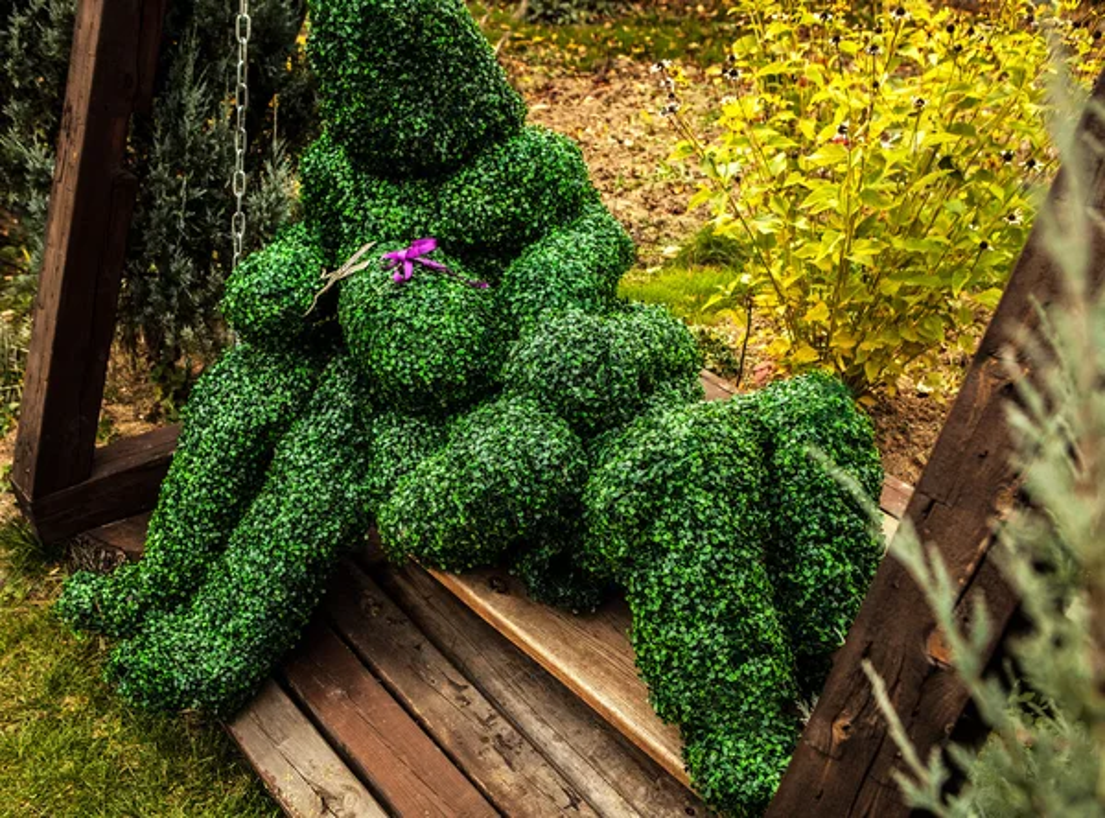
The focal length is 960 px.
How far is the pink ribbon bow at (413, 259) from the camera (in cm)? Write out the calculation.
Opposite edges: (383, 261), (437, 241)
Physical span ≈ 15.3 cm
Apparent span = √((437 - 383)² + (261 - 241)²) = 58 px
Distance = focal length × physical span / apparent span = 960 × 15.3 / 58 = 253.2 cm
